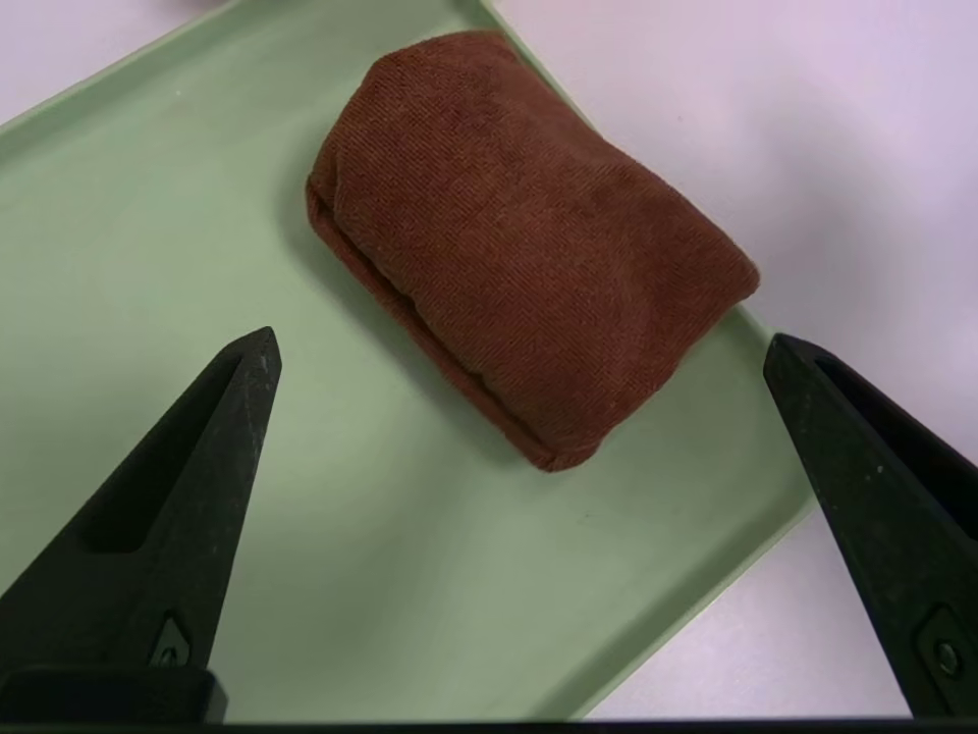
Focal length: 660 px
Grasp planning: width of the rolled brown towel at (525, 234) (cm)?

8.4 centimetres

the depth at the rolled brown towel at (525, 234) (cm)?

17.8 centimetres

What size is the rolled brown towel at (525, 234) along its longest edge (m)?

0.120 metres

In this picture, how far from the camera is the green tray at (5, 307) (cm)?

22.0 centimetres

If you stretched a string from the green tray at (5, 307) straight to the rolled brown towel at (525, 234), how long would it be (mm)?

178 millimetres

